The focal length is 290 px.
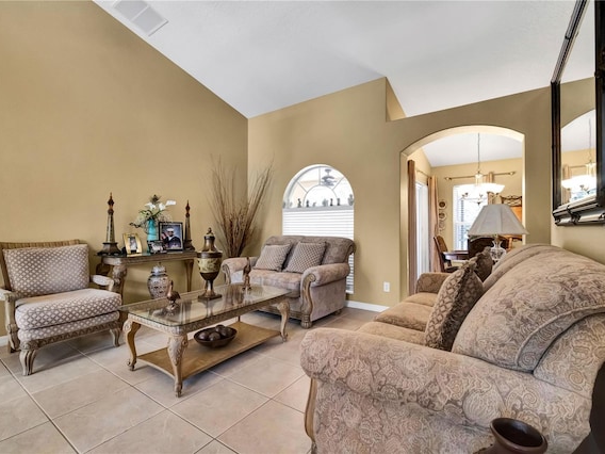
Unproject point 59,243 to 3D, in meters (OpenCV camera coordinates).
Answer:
(-2.56, 0.17, 3.03)

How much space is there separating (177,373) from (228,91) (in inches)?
165

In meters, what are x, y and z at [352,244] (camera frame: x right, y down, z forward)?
(0.67, 0.24, 3.91)

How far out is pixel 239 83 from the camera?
14.5ft

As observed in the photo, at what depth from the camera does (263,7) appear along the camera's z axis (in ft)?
10.1

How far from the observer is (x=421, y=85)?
3.85 m

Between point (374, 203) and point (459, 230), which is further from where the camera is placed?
point (459, 230)

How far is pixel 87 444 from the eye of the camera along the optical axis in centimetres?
148

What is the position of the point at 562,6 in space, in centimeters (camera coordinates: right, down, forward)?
(216, -182, 242)

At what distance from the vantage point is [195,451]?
145 cm

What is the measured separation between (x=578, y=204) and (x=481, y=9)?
2123 mm

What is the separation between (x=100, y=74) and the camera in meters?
3.46

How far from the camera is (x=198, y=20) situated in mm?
3386

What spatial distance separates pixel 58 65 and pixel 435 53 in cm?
411

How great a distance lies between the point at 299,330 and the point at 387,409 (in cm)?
214

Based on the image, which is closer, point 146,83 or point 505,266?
point 505,266

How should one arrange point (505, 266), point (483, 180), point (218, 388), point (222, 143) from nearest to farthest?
point (505, 266)
point (218, 388)
point (222, 143)
point (483, 180)

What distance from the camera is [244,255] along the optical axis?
518 cm

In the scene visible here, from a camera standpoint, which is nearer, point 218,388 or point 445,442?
point 445,442

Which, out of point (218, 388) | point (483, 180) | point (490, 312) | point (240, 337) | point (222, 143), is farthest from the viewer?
point (483, 180)

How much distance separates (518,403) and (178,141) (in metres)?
4.55

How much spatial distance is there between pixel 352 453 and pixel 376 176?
3.25 m

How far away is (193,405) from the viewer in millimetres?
1815
